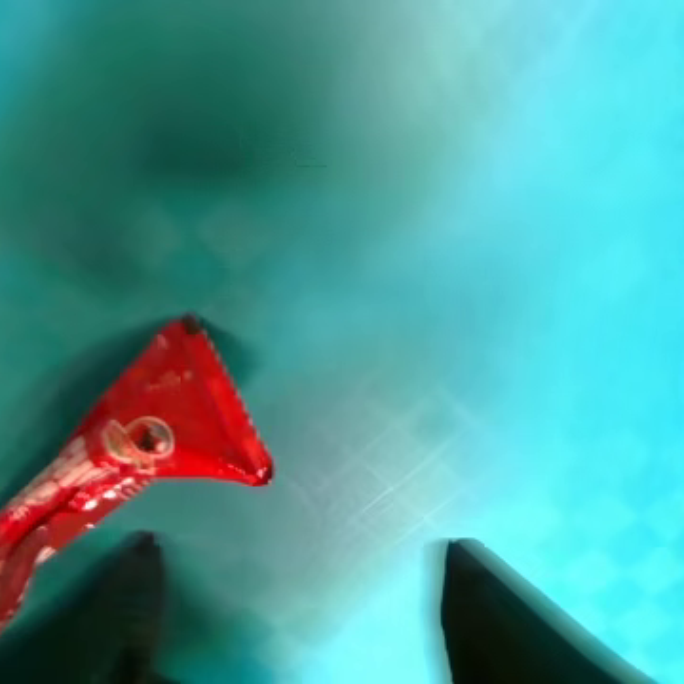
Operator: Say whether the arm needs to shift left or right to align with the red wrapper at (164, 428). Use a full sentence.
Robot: Measured against the claw, the red wrapper at (164, 428) lies left.
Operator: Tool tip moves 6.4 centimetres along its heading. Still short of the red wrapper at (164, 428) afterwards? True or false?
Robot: False
